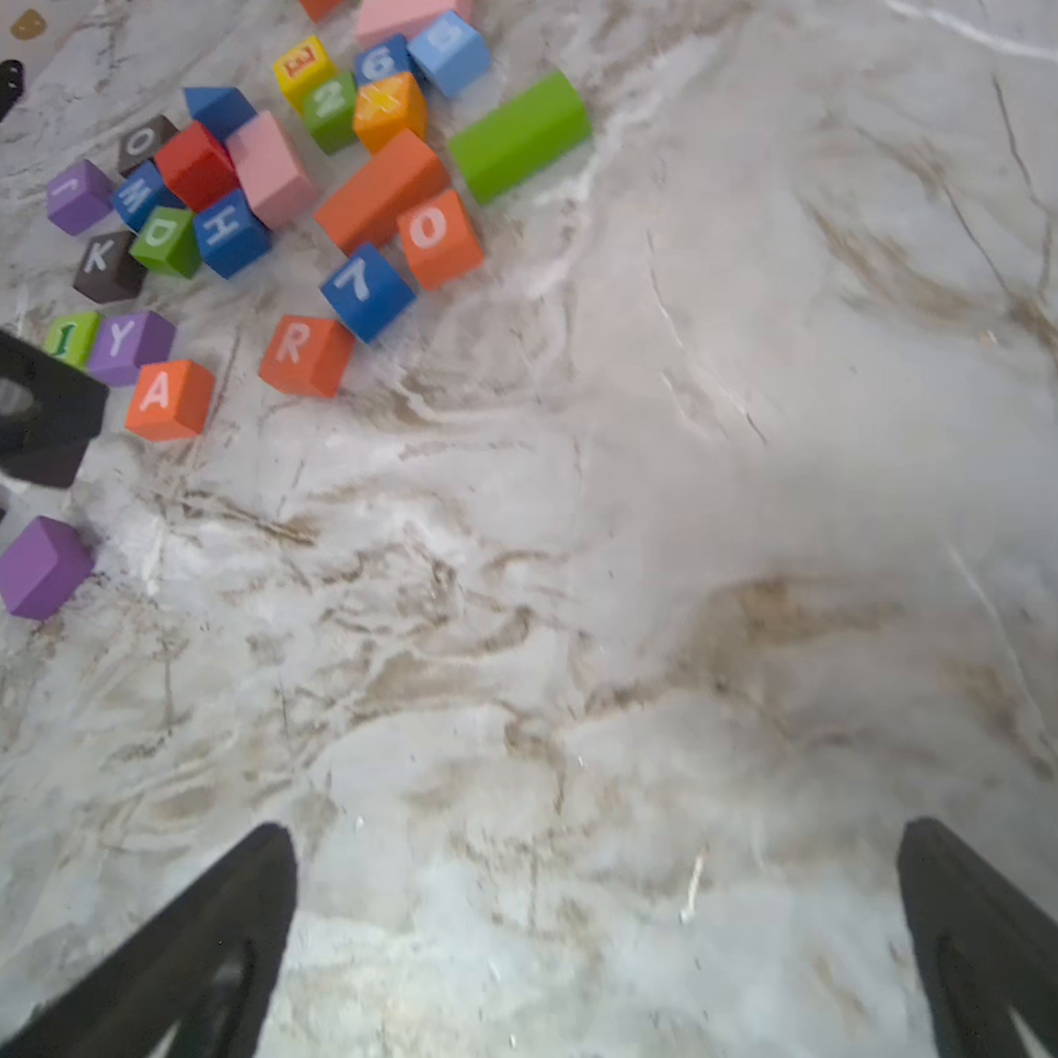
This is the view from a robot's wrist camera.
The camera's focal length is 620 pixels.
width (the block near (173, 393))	3.2 cm
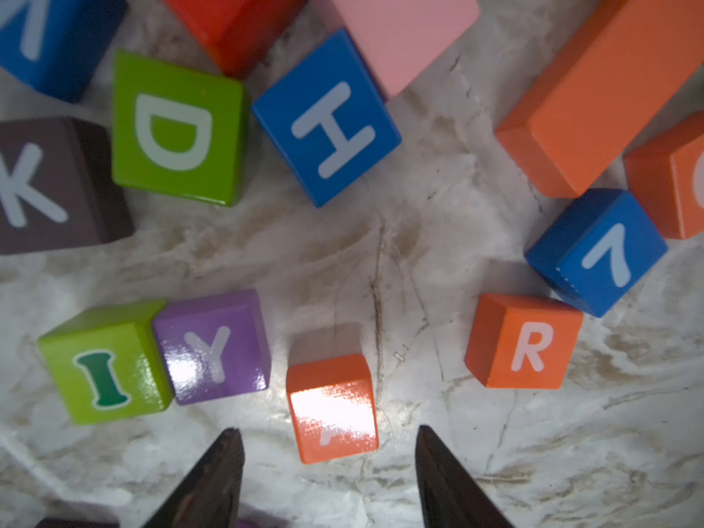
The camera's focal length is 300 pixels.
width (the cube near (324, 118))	2.8 cm
